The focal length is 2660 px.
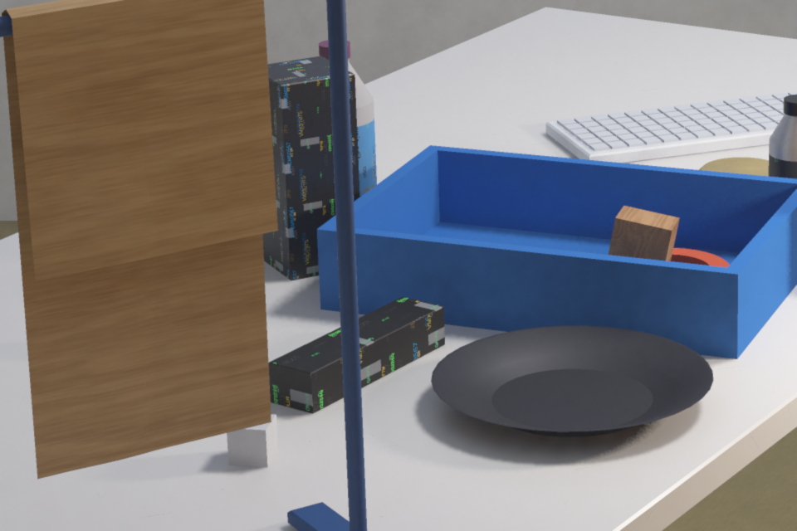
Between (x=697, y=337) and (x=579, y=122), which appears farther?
(x=579, y=122)

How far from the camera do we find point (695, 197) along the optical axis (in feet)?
8.018

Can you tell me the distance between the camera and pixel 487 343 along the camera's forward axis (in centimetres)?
220.0

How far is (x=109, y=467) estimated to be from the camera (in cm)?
204.0

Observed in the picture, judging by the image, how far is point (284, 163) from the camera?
238.5 centimetres

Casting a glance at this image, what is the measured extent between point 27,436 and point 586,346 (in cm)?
46.6

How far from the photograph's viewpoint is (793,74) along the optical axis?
301.6cm

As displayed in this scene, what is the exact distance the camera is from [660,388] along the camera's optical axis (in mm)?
2134

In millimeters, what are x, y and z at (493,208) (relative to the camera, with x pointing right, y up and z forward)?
(90, 54, 2530)

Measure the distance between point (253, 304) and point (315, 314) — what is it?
0.557 meters

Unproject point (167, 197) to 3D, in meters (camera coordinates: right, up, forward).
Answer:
(-0.148, 0.043, 1.703)

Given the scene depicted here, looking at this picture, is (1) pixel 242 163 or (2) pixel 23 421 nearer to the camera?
(1) pixel 242 163

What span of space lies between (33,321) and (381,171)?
1.050m

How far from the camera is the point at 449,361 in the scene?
2.163 metres

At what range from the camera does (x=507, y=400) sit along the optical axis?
212.9cm

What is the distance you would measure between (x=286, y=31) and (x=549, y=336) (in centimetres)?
300.8

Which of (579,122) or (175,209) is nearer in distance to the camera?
(175,209)
